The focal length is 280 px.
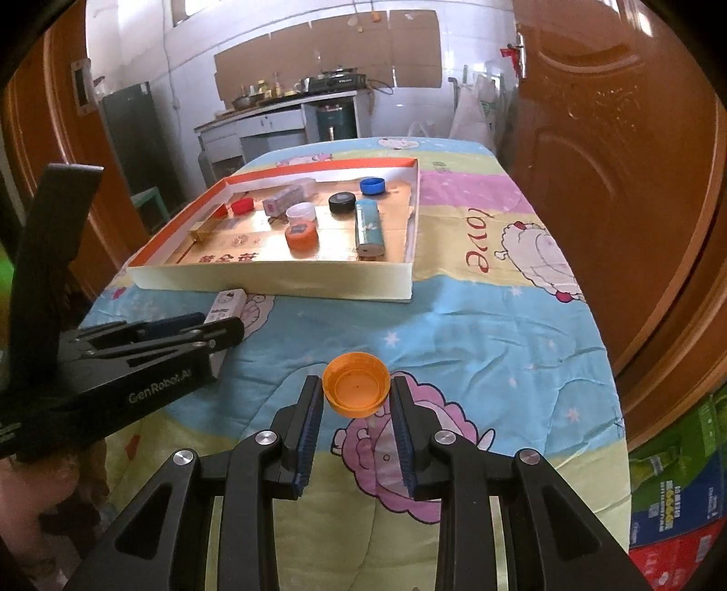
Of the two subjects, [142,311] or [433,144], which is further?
[433,144]

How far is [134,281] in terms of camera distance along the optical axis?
241 mm

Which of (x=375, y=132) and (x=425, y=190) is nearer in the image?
(x=425, y=190)

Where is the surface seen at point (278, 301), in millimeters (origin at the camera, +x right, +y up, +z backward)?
(-60, 8, -204)

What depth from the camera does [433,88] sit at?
1455 millimetres

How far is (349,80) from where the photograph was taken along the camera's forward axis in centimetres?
116.9

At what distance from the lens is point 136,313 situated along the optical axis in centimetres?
22.0

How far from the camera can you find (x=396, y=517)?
10.0cm

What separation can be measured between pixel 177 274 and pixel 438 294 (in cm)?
22.2

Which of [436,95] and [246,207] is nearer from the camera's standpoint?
[246,207]

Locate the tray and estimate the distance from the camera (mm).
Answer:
(273, 282), 200 mm

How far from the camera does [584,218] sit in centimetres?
45.3

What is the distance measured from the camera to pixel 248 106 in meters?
1.38

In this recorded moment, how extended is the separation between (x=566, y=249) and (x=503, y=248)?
530mm

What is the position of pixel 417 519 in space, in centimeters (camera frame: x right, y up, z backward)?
(2.6, -9.3, -9.8)

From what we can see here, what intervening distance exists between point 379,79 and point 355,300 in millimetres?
2083

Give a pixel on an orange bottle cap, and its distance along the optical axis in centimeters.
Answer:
[357, 391], 12.3 centimeters

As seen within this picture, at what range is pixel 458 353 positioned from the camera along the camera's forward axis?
0.16 m

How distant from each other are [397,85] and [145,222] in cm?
238.1
